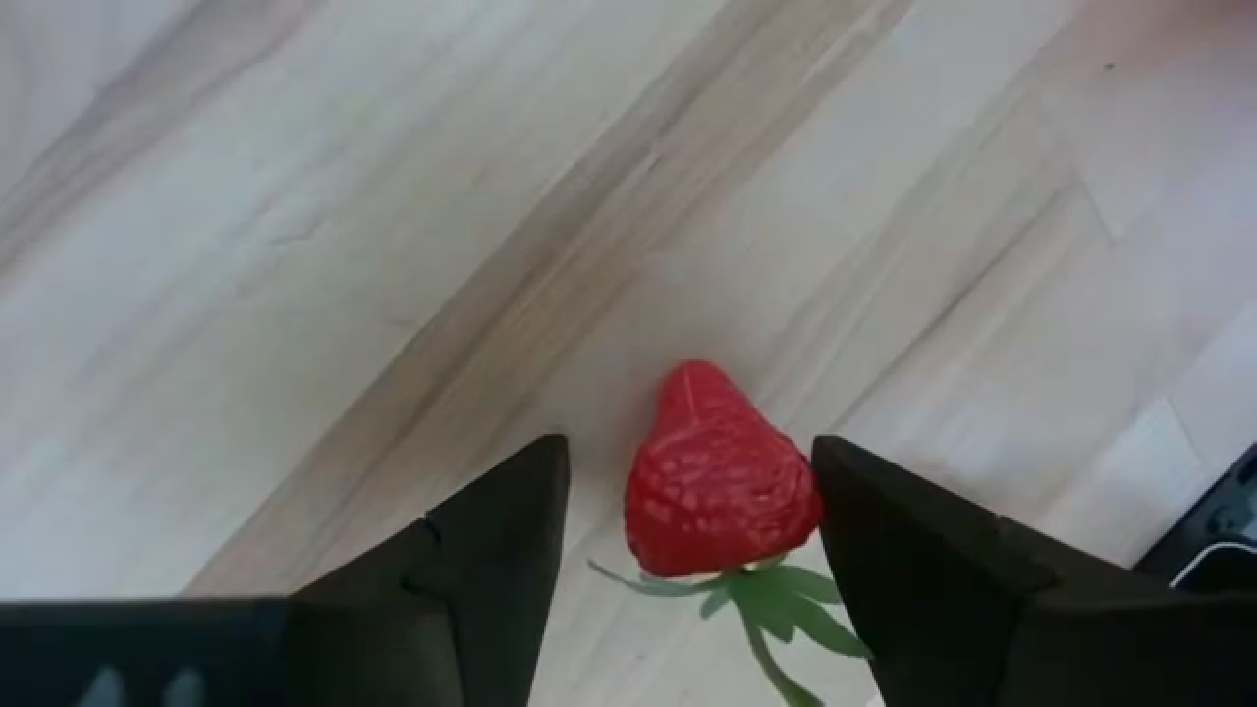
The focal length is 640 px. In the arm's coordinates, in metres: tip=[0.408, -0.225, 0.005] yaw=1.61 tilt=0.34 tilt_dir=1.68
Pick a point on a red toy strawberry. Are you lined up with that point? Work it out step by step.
Red toy strawberry: at (717, 497)
Spot straight below the gripper: (692, 469)
Error right in the picture ~ -0.004 m
Error up in the picture ~ 0.005 m, ignoring height (the point only appears below the landing spot because of the viewpoint)
Picture right, in the arm's axes = (cos(yaw), sin(yaw)) = (cos(1.61), sin(1.61)) = (-0.039, 0.999)
Picture up, in the arm's axes = (-sin(yaw), cos(yaw)) = (-0.999, -0.039)
Move = error right * picture right + error up * picture up = -0.004 * (-0.039, 0.999) + 0.005 * (-0.999, -0.039) = (-0.005, -0.004) m
Goal = tip + move = (0.408, -0.225) + (-0.005, -0.004) = (0.403, -0.229) m
Distance to move = sqrt((-0.005)**2 + (-0.004)**2) = 0.006 m
Lined up (within 0.02 m)? 0.006 < 0.02, so yes
